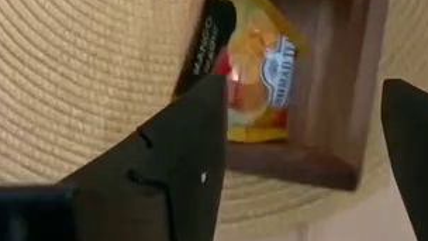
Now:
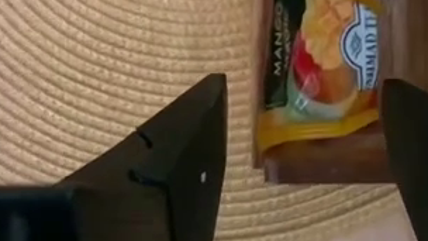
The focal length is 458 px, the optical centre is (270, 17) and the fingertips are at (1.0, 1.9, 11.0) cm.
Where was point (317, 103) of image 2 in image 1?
[231, 109]
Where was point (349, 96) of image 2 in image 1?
[259, 110]
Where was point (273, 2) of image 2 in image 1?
[204, 15]
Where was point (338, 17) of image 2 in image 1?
[262, 42]
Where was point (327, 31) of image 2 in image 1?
[250, 52]
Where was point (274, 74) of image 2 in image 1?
[192, 72]
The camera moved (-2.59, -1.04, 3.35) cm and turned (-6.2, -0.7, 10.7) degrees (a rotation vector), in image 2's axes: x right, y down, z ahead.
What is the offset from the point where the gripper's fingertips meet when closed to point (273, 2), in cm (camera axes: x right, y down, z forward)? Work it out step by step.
Same point in image 1: (204, 15)
Lens distortion: small
Corrected for the turn = (204, 15) rotated by (6.2, 0.7, -10.7) degrees = (206, -23)
Disparity in x = 206 − 273 = -67 px
Pixels from centre = 206 − 270 = -64 px
Depth = (focal length × move right − pixels from centre × move ahead) ÷ disparity = (458 × (-2.59) − (-64) × 3.35) ÷ (-67) = (-1186.22 − (-214.4)) ÷ (-67) = -971.82 ÷ (-67) = 14.5 cm
Right of the camera = (x − centre x) × depth ÷ focal length = (273 − 270) × 14.5 ÷ 458 = 0.1 cm
Down from the camera = (y − centre y) × depth ÷ focal length = (2 − 17) × 14.5 ÷ 458 = -0.5 cm
From the fingertips = (right, down, depth) − fingertips = (0.1, -0.5, 14.5) − (1.0, 1.9, 11.0) = (-0.9, -2.4, 3.5) cm
Between the fingers? no
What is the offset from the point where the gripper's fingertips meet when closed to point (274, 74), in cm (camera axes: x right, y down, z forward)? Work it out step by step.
Same point in image 1: (192, 72)
Lens distortion: small
Corrected for the turn = (192, 72) rotated by (6.2, 0.7, -10.7) degrees = (205, 35)
Disparity in x = 205 − 274 = -69 px
Pixels from centre = 205 − 270 = -65 px
Depth = (focal length × move right − pixels from centre × move ahead) ÷ disparity = (458 × (-2.59) − (-65) × 3.35) ÷ (-69) = (-1186.22 − (-217.75)) ÷ (-69) = -968.47 ÷ (-69) = 14.0 cm
Right of the camera = (x − centre x) × depth ÷ focal length = (274 − 270) × 14.0 ÷ 458 = 0.1 cm
Down from the camera = (y − centre y) × depth ÷ focal length = (74 − 17) × 14.0 ÷ 458 = 1.7 cm
From the fingertips = (right, down, depth) − fingertips = (0.1, 1.7, 14.0) − (1.0, 1.9, 11.0) = (-0.9, -0.2, 3.0) cm
Between the fingers? no
